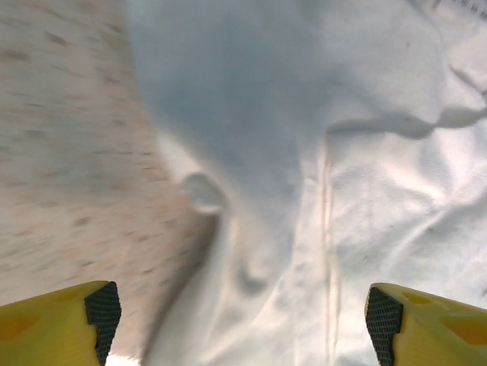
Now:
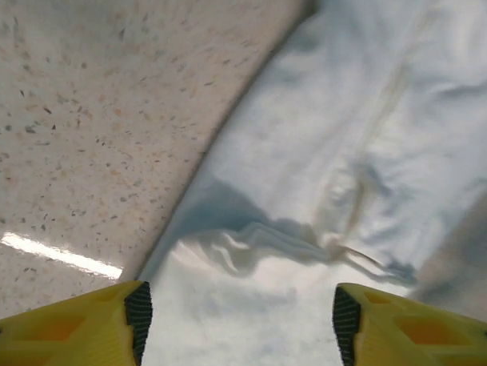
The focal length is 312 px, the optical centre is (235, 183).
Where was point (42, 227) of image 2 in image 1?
out of view
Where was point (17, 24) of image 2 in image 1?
out of view
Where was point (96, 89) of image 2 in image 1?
out of view
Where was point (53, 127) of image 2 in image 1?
out of view
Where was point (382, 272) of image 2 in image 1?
out of view
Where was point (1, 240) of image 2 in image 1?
out of view
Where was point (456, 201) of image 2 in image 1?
out of view
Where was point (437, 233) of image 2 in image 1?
out of view
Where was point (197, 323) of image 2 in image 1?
out of view
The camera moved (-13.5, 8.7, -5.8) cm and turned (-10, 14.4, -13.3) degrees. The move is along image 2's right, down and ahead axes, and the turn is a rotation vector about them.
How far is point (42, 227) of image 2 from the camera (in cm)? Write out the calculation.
In image 1: out of view, so can't triangulate
Depth ~ 15.4 cm
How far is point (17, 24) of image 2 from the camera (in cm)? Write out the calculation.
In image 1: out of view, so can't triangulate
Depth ~ 11.9 cm
